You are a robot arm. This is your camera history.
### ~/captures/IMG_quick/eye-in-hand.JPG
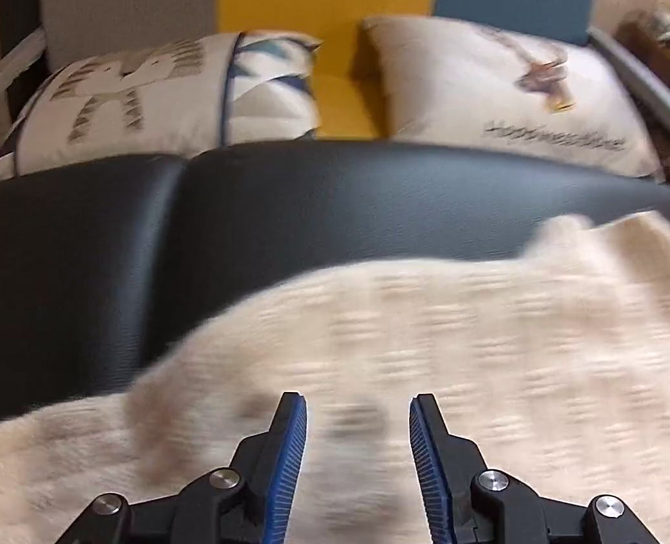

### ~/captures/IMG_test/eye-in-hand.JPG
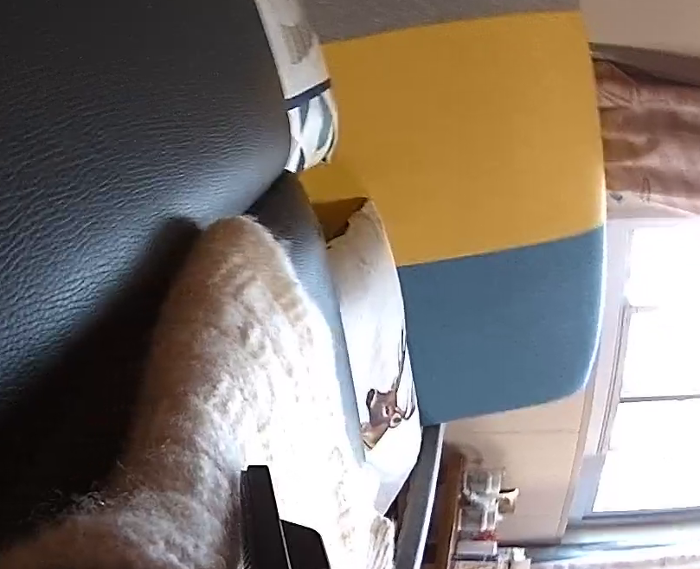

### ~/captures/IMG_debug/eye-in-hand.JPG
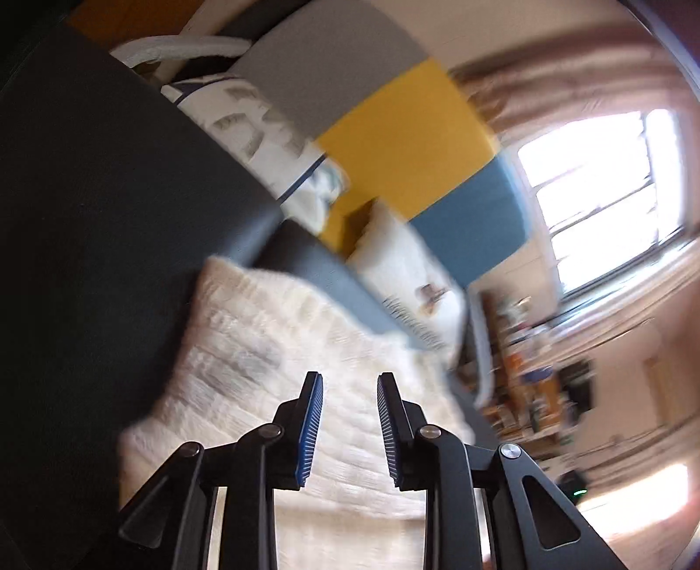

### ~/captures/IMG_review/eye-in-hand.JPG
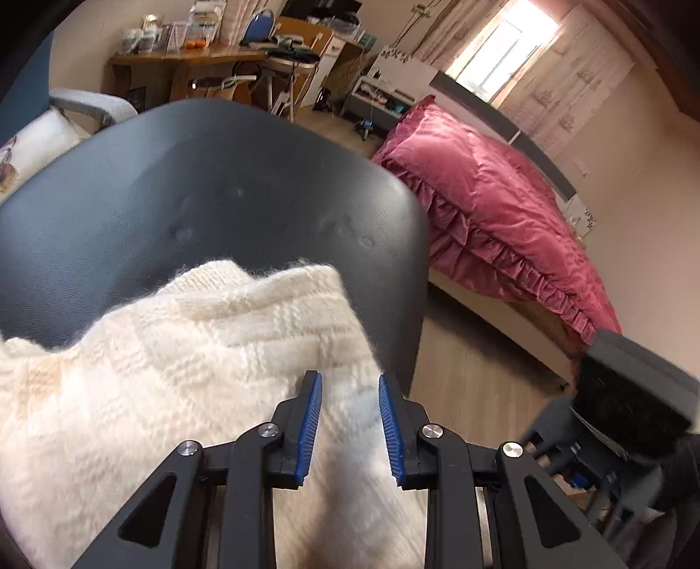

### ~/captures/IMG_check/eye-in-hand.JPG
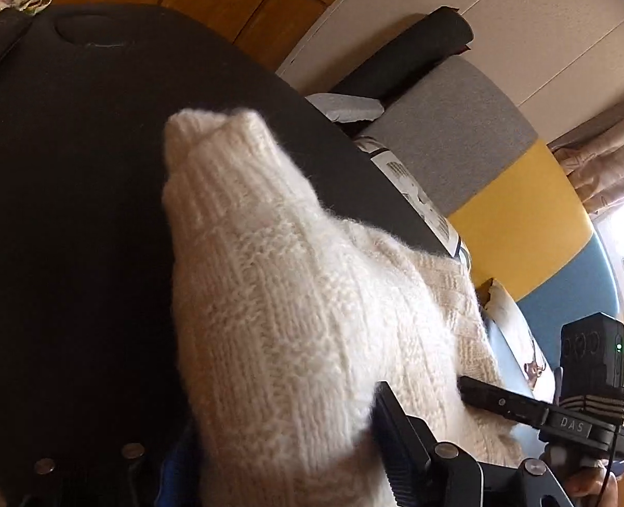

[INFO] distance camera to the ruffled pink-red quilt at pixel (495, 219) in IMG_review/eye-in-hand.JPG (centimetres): 71.8
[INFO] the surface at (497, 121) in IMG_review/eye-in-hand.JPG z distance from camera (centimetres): 179.8
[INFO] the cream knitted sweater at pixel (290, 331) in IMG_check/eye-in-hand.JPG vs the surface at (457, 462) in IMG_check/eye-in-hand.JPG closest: surface at (457, 462) in IMG_check/eye-in-hand.JPG
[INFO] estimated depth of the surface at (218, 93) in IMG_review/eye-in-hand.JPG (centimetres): 70.0
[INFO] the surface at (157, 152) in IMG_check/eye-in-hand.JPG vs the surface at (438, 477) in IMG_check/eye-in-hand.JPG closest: surface at (438, 477) in IMG_check/eye-in-hand.JPG
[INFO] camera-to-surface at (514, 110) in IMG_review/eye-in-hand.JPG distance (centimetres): 165.0
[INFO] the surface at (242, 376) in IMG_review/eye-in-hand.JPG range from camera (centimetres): 10.6
